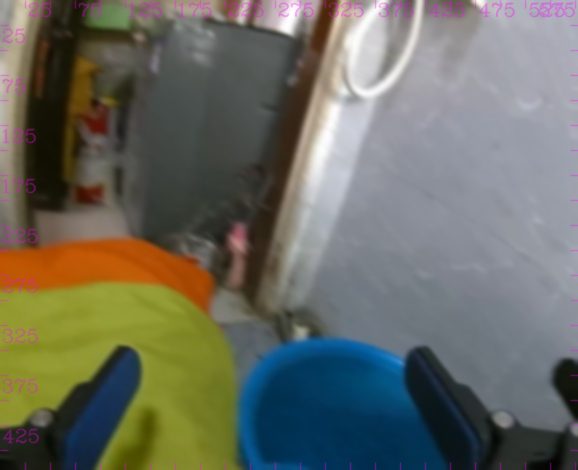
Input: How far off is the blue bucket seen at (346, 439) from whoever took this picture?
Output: About 415 millimetres
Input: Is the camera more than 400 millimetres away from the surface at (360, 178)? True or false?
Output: True
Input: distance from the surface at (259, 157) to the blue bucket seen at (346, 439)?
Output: About 961 millimetres
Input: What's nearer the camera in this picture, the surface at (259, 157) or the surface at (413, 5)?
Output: The surface at (413, 5)
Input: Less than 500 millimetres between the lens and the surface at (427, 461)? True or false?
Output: True
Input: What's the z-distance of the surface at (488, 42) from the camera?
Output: About 488 millimetres
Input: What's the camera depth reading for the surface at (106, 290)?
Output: About 208 millimetres
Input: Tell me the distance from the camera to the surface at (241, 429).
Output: About 228 millimetres
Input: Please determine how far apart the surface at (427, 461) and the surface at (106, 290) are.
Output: About 399 millimetres
